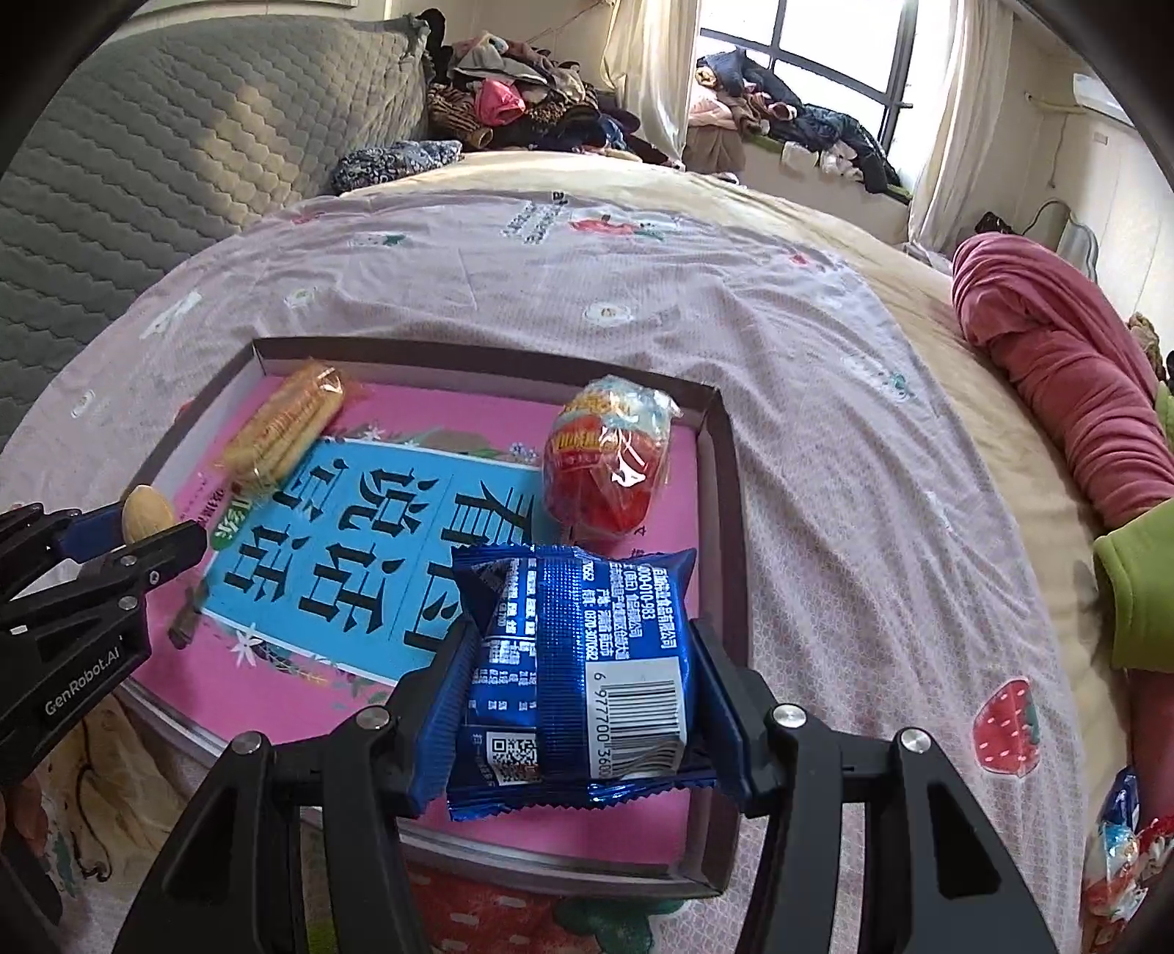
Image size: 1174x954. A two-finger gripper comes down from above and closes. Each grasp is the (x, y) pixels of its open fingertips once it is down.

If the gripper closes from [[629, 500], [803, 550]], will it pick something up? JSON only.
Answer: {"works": false, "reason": "finger_hits_object"}

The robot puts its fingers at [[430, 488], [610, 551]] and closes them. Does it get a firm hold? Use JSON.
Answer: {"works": false, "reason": "finger_hits_object"}

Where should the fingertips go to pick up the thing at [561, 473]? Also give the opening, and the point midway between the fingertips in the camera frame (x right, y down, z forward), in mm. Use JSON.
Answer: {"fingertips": [[527, 453], [685, 501]], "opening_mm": 72, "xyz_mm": [9, -16, 192]}

